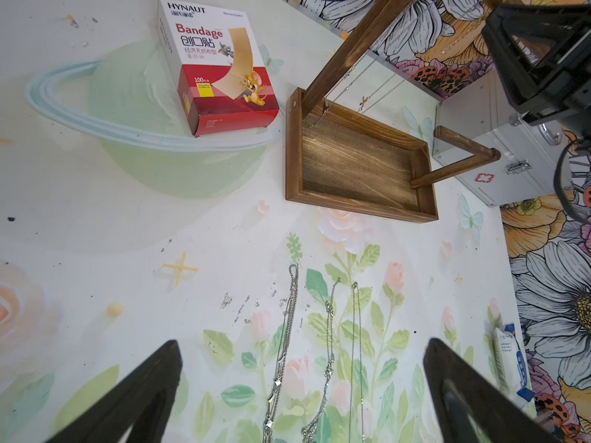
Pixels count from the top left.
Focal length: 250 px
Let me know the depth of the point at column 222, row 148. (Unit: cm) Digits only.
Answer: 31.9
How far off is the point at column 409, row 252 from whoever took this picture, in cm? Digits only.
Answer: 45.3
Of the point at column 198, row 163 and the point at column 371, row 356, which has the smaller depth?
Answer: point at column 198, row 163
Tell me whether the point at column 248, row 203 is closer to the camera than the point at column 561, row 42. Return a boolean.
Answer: false
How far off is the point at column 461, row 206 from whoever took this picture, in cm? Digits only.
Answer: 57.6
